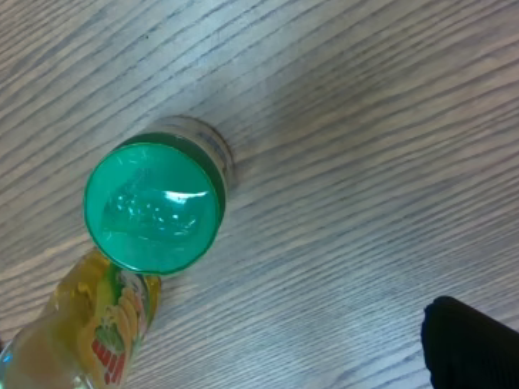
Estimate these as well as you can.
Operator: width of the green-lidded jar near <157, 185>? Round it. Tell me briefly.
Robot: Best guess: 0.06 metres.
